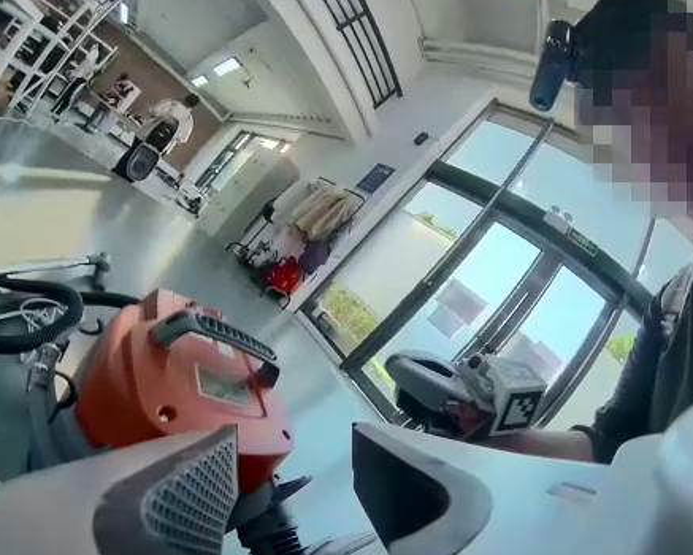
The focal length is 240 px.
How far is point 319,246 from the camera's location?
8.308 feet

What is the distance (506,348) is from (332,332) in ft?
5.907

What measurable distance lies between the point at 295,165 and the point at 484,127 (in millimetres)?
2829

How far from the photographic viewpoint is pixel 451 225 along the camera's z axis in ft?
9.101

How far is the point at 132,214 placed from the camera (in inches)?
51.04

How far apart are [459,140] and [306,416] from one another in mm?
3780

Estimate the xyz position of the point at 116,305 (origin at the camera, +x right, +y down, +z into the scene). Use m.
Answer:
(-0.552, 0.050, 0.415)

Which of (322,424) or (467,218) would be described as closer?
(322,424)

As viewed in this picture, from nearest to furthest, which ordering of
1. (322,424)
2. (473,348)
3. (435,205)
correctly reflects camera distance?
(322,424), (473,348), (435,205)

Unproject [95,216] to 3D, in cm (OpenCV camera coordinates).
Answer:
(-131.3, -39.5, 86.4)

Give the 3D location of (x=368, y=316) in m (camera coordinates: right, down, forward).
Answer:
(0.253, 0.427, 2.656)

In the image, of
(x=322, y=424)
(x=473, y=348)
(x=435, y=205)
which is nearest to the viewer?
(x=322, y=424)

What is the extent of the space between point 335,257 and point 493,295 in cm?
164.7

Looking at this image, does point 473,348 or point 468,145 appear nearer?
point 473,348

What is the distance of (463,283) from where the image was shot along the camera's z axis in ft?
7.967

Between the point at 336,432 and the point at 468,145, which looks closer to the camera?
the point at 336,432

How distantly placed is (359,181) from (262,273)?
1.707 metres

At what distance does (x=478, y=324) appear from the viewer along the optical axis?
7.245ft

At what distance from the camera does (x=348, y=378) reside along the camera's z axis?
7.625ft

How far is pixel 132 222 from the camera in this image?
3.958 feet

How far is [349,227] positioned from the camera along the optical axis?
2618mm

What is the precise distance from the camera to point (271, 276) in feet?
8.043

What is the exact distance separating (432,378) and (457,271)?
2.497 meters
